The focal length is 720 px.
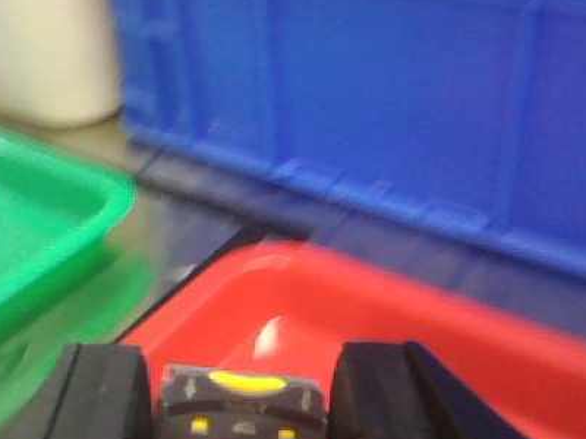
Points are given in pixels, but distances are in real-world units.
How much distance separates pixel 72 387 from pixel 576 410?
0.222 metres

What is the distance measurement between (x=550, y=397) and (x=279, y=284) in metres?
0.120

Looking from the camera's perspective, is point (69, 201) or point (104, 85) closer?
point (69, 201)

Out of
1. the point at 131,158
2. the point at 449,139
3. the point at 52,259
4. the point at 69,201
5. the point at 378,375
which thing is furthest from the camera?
the point at 131,158

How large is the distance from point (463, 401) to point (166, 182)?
37.6cm

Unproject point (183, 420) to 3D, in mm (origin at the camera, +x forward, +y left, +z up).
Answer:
(110, 17, -31)

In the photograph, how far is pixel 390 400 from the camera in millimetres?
105

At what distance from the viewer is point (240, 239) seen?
40.1cm

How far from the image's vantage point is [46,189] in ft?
1.377

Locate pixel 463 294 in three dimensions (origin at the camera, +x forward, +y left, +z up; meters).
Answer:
(0.356, -0.081, -0.036)

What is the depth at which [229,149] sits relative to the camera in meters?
0.461

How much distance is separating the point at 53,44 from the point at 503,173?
1.001ft

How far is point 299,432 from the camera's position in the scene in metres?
0.111

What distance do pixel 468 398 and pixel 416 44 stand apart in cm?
27.6

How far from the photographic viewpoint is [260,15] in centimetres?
39.3

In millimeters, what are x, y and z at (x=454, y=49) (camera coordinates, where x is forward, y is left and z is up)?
(342, -75, 79)

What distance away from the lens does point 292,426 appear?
11.2cm

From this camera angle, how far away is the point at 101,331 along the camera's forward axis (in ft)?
1.119

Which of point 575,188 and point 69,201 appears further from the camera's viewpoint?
point 69,201

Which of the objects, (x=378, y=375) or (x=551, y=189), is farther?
(x=551, y=189)

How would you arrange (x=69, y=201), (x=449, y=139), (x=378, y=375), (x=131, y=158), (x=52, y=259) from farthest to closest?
(x=131, y=158), (x=69, y=201), (x=449, y=139), (x=52, y=259), (x=378, y=375)

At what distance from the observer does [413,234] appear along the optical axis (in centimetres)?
39.7

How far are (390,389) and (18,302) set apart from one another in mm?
262
